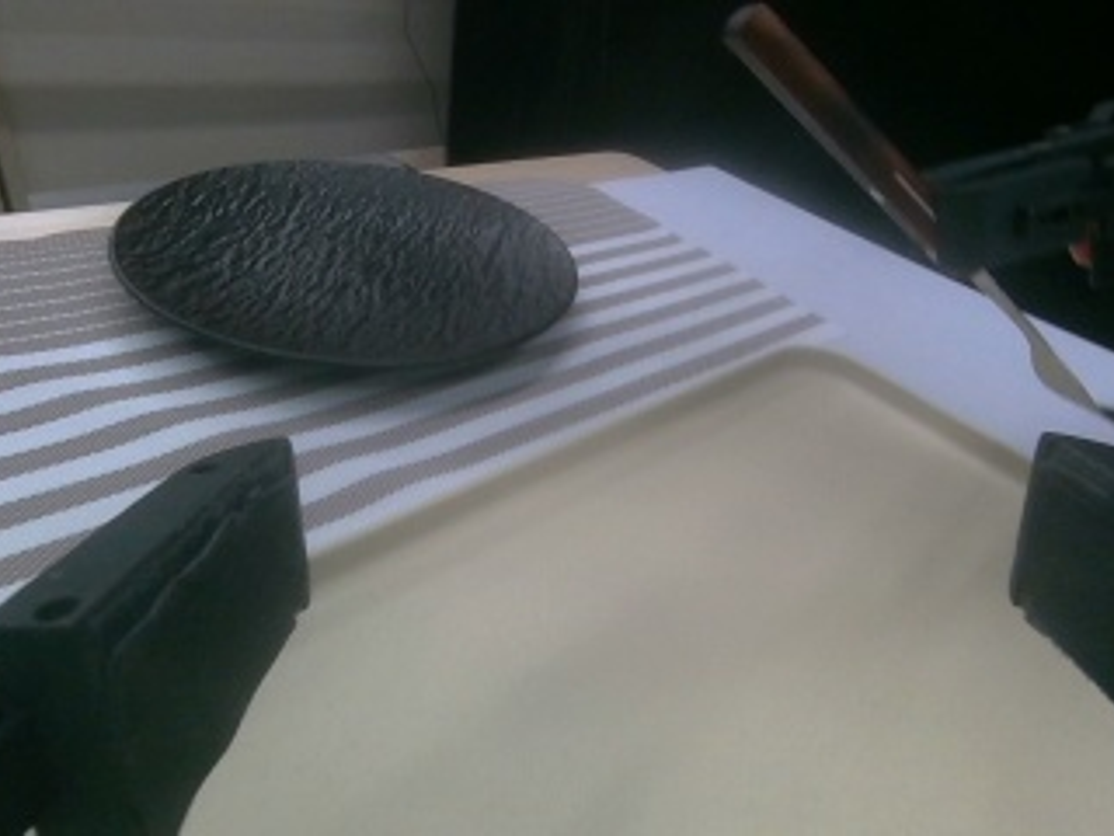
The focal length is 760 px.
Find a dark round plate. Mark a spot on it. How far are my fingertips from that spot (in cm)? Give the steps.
Where the fingertips would meet: pixel (646, 468), depth ≈ 11.4 cm
Dark round plate: pixel (353, 266), depth ≈ 37.2 cm
Ahead = object depth - fingertip depth = 37.2 - 11.4 = 25.8 cm
Right of the fingertips ≈ -12.2 cm
Down from the fingertips ≈ -8.2 cm
Distance = √(ahead² + right² + down²) = √(25.8² + (-12.2)² + (-8.2)²) = 29.7 cm
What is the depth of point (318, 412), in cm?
29.1
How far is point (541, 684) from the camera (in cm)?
21.0
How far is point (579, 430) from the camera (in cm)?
31.3
